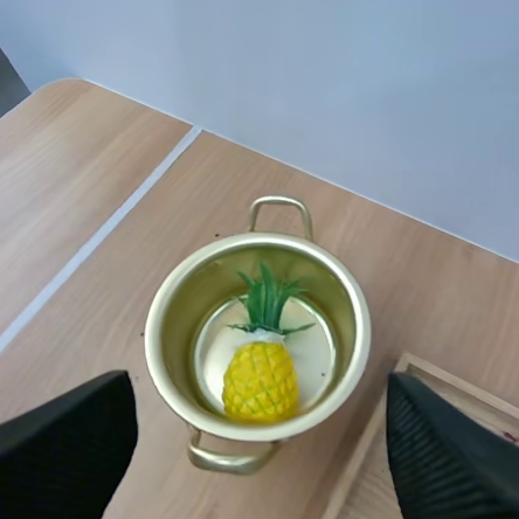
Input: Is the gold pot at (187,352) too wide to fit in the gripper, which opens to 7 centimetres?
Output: yes
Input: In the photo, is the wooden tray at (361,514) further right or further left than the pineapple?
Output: right
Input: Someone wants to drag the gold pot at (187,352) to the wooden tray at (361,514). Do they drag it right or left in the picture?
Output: right
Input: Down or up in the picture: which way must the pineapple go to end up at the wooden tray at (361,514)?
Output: down
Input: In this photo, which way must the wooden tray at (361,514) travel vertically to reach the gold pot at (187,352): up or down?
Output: up
